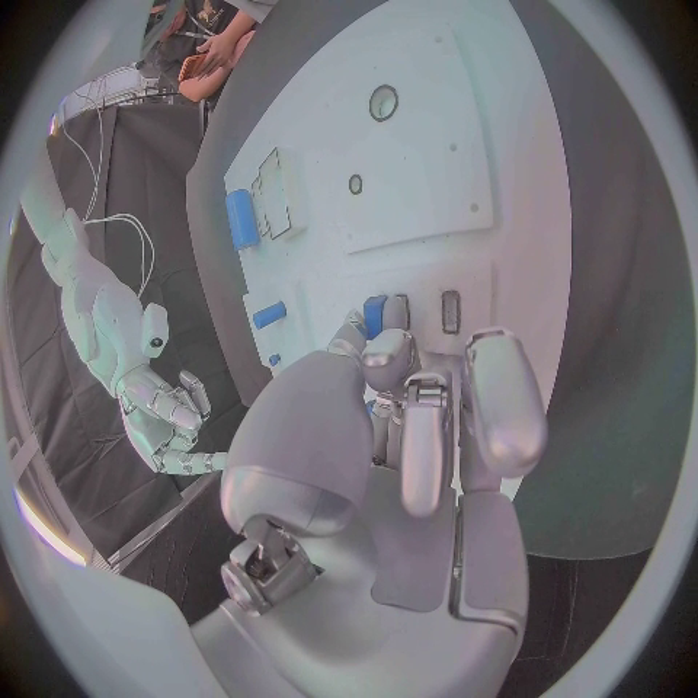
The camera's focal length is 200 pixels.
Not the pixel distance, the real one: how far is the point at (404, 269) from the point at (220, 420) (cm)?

About 148.2 centimeters apart.

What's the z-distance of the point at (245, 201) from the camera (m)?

Roughly 0.201 meters from the viewpoint.

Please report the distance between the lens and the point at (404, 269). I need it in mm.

About 130 millimeters.

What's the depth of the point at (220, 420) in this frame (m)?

Estimated at 1.167 meters.

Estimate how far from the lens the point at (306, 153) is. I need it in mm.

Looks like 143 millimeters.

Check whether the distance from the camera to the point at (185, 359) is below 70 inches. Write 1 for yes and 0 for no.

1

